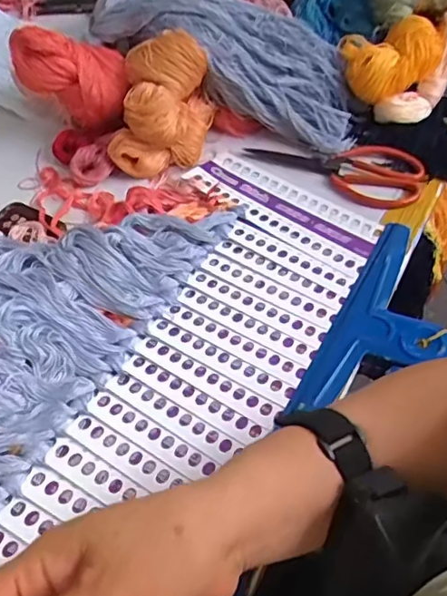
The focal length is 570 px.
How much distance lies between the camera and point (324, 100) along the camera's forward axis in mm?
705

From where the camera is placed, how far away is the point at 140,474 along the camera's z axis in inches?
17.09

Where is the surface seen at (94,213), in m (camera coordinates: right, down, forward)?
(-0.144, -0.094, 0.636)

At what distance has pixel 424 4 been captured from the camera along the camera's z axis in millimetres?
724

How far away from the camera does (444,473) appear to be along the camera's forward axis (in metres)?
0.33

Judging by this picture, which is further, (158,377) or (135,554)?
(158,377)

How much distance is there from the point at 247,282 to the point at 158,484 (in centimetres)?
22.0

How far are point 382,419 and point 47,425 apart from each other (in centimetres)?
26.6

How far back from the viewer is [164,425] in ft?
1.51

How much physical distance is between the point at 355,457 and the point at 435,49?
1.890 feet

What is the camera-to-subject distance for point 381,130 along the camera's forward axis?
70.5cm

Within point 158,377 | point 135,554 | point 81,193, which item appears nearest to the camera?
point 135,554

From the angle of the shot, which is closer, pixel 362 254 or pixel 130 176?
pixel 362 254

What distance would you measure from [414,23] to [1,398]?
0.64m

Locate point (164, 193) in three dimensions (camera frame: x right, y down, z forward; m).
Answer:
(-0.065, -0.115, 0.628)

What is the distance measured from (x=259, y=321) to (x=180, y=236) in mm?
118

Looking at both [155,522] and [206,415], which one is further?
[206,415]

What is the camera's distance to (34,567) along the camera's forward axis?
0.815 ft

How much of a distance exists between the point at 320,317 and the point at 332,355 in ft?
0.15

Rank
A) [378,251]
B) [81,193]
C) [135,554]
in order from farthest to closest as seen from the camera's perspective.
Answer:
[81,193]
[378,251]
[135,554]

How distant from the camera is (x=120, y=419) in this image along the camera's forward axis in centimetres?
46.5

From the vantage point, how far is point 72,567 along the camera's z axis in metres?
0.25

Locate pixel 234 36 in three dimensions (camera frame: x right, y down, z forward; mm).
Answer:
(13, -304, 672)
